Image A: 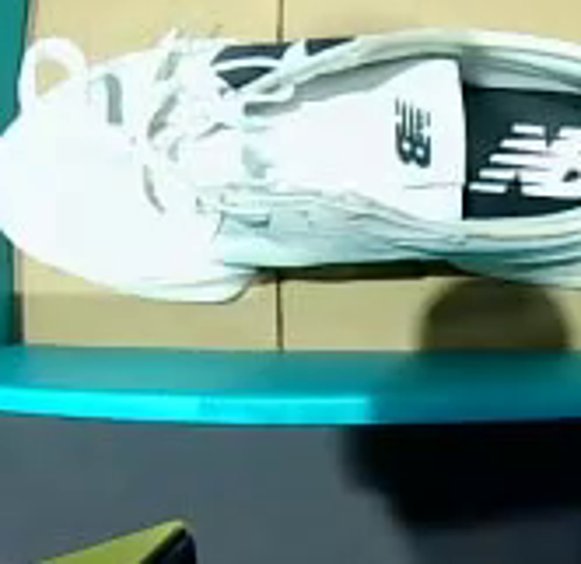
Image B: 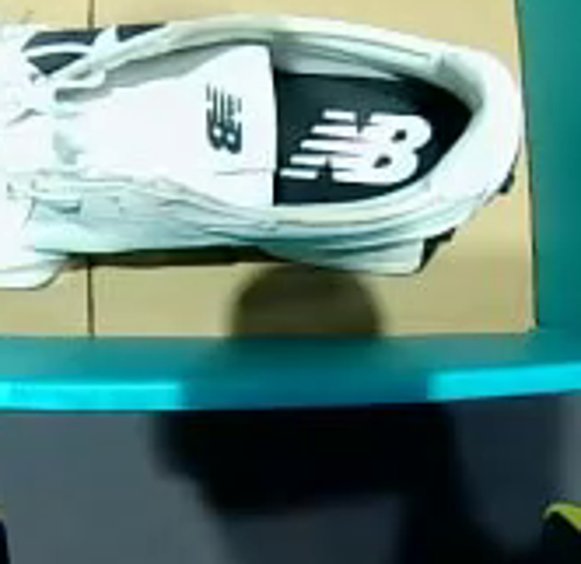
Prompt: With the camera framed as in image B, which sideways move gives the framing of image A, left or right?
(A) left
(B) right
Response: A

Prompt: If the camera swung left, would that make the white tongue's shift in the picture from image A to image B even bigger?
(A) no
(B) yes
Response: A

